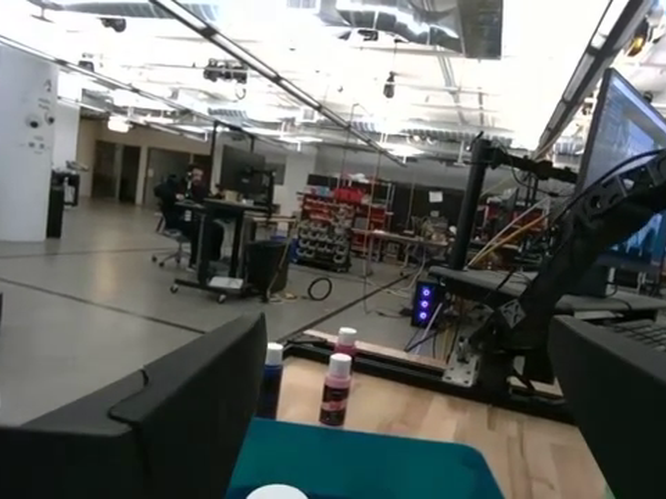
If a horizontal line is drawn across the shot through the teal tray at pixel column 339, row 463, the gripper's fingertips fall above it.
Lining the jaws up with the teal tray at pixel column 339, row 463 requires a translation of 4 cm to the left and 27 cm down.
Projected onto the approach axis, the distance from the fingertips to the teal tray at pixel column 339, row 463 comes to 23 cm.
